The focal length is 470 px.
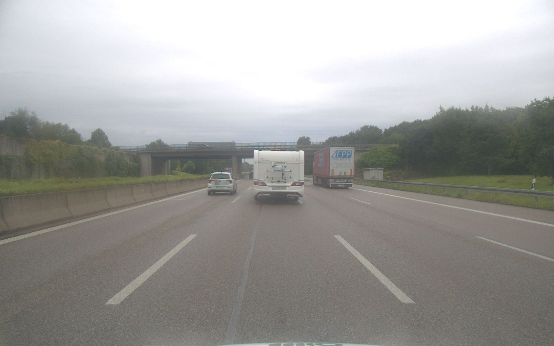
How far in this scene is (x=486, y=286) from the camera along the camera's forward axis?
6433 millimetres

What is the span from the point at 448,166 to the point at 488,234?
232 ft

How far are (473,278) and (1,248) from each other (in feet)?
27.9

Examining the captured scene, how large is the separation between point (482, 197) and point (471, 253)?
2000cm

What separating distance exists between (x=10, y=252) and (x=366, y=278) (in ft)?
21.0

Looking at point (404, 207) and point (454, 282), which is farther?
point (404, 207)

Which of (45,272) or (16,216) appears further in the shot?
(16,216)

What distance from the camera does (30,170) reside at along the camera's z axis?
206 ft

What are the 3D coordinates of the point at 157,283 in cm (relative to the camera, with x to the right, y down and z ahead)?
(-171, 148, 639)

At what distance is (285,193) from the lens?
68.9 feet

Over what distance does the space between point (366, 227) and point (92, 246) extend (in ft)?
24.0

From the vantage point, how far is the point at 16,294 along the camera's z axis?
5739mm

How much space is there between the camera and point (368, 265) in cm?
779

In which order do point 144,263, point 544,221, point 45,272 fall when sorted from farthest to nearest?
point 544,221 > point 144,263 > point 45,272

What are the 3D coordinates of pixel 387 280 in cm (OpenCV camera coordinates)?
(153, 152, 670)

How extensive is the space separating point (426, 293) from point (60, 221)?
11.0 metres

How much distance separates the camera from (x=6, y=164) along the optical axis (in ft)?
186

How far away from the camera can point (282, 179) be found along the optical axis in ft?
69.4

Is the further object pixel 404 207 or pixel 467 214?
pixel 404 207

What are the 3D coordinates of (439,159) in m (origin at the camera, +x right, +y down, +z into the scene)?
(26.48, -1.71, 78.28)

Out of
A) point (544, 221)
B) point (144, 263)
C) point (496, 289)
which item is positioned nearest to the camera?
point (496, 289)

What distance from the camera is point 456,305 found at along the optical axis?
17.9 ft

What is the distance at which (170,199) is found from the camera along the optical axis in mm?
25554
